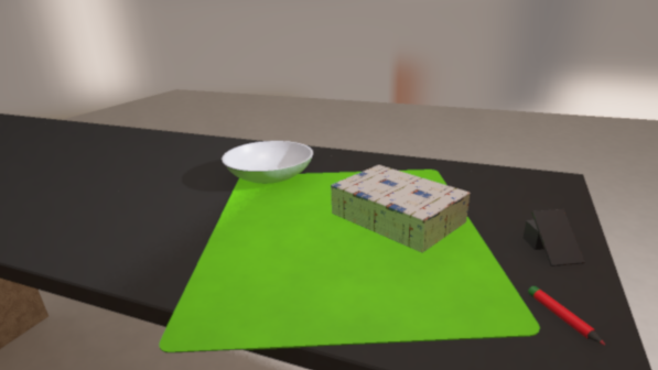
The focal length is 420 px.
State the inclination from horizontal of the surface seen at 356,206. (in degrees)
90
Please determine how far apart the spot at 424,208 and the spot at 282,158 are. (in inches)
15
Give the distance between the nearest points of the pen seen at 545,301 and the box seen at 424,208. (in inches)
5
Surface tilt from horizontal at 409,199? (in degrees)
0
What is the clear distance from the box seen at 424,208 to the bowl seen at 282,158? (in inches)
4
